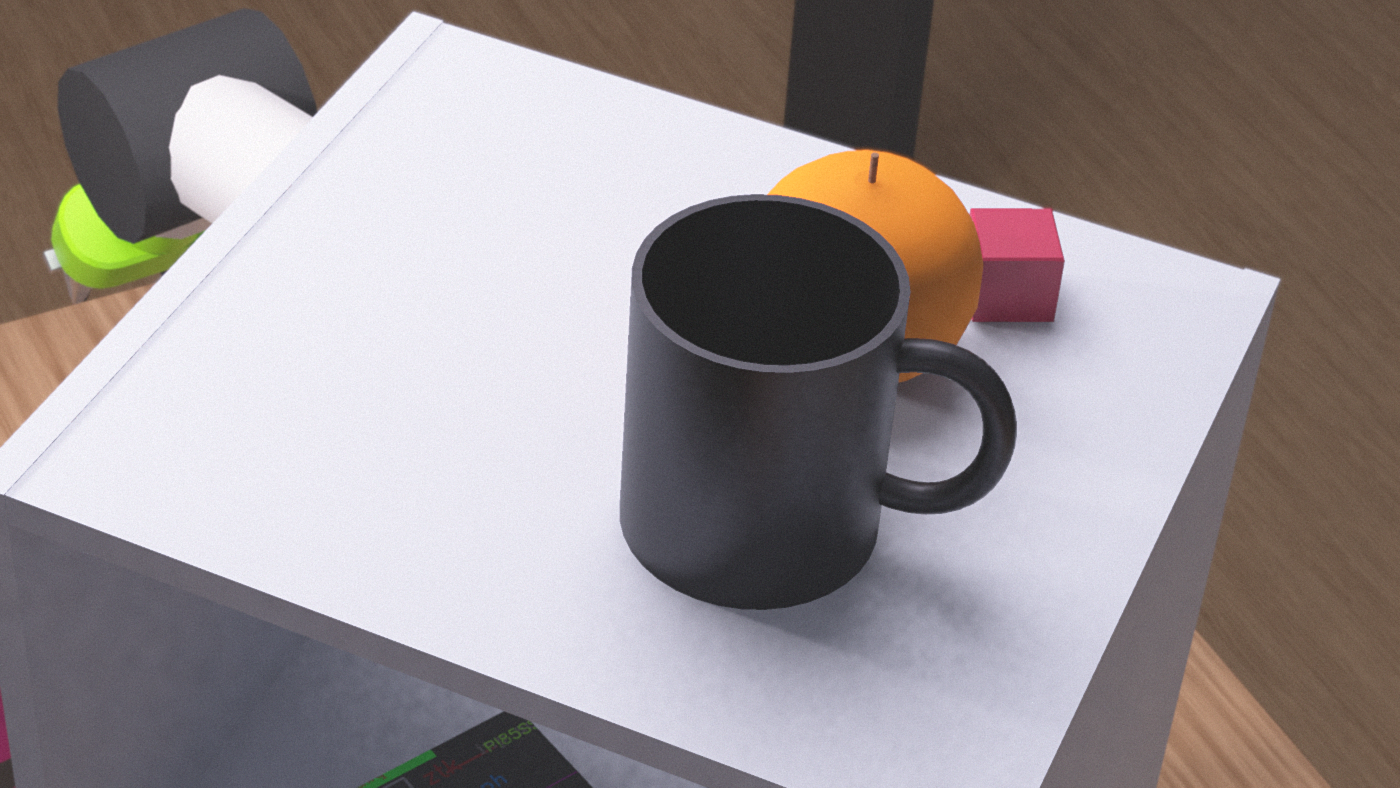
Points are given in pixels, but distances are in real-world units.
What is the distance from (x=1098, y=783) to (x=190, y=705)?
13.18 inches

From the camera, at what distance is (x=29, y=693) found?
949 mm

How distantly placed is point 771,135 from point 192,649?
0.916 feet

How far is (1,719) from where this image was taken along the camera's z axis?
5.356 feet

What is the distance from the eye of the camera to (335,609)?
2.827ft

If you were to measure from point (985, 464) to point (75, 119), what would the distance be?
0.784 metres

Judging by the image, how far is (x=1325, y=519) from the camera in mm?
3147

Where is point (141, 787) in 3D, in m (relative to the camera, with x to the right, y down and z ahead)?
(-0.201, 0.142, 1.052)

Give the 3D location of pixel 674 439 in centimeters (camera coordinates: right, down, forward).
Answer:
(-0.7, 1.3, 83.8)

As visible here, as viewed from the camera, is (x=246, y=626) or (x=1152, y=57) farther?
(x=1152, y=57)

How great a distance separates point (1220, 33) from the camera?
3.827m

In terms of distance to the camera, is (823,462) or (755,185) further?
(755,185)

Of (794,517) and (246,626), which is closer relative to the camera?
(794,517)

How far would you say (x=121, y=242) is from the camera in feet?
5.288

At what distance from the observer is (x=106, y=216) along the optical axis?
1524 millimetres

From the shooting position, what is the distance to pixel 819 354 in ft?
2.948

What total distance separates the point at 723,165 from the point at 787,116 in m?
2.316
